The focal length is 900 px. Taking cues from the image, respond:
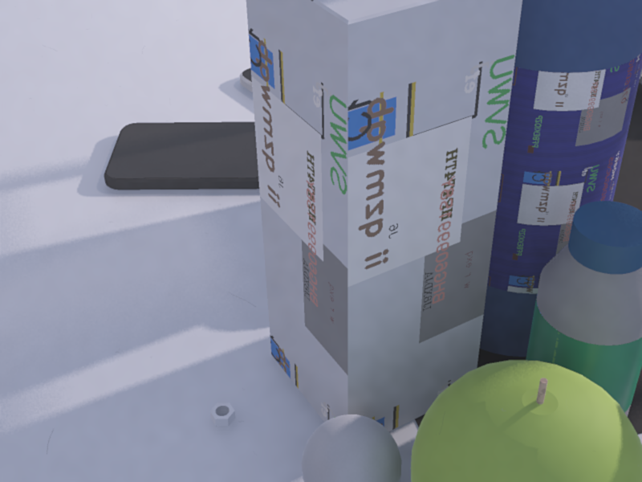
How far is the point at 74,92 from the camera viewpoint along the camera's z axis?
654 millimetres

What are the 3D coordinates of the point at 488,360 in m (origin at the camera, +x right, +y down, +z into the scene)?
(0.080, 0.057, 0.429)

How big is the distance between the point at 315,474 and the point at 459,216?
0.113 m

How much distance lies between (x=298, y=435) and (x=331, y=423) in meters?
0.048

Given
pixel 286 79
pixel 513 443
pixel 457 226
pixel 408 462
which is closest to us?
pixel 513 443

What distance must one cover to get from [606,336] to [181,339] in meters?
0.205

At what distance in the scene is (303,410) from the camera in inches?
16.01

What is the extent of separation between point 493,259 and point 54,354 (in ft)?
0.709

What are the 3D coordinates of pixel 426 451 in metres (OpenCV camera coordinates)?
(0.037, 0.074, 0.314)

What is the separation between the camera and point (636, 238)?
33.4 centimetres

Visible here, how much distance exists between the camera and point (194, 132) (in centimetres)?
58.9

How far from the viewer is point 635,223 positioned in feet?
1.121

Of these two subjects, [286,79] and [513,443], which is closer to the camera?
[513,443]

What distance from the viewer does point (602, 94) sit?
348 mm

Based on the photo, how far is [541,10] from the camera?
32.7 centimetres

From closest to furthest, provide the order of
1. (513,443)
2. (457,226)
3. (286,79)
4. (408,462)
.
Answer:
1. (513,443)
2. (286,79)
3. (457,226)
4. (408,462)

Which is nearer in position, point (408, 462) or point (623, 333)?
point (623, 333)

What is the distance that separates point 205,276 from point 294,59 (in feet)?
0.664

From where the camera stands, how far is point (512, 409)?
303 millimetres

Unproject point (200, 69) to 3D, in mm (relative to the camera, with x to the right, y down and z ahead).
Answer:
(-92, -130, 680)

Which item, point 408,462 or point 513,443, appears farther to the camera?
point 408,462

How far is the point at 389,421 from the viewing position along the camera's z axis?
39.0 centimetres

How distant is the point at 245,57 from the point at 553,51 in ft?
1.296
